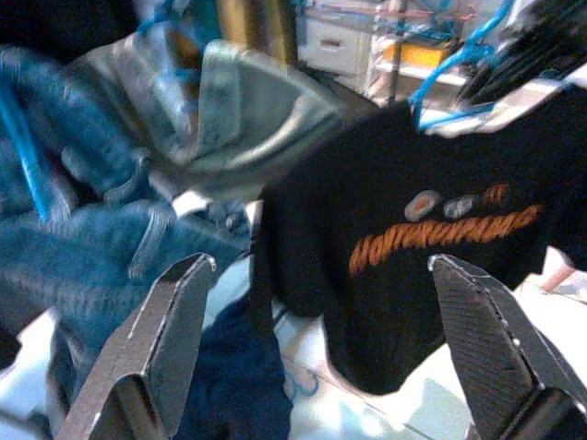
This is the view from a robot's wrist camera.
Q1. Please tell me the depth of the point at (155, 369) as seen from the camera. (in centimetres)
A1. 7.1 cm.

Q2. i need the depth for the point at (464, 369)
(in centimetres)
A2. 9.2 cm.

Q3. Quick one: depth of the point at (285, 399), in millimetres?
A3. 846 mm.

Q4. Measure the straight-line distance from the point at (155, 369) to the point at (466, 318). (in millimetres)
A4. 73 mm.

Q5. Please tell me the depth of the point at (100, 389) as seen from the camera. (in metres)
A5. 0.067 m.

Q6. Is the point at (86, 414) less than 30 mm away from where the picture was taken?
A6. No.

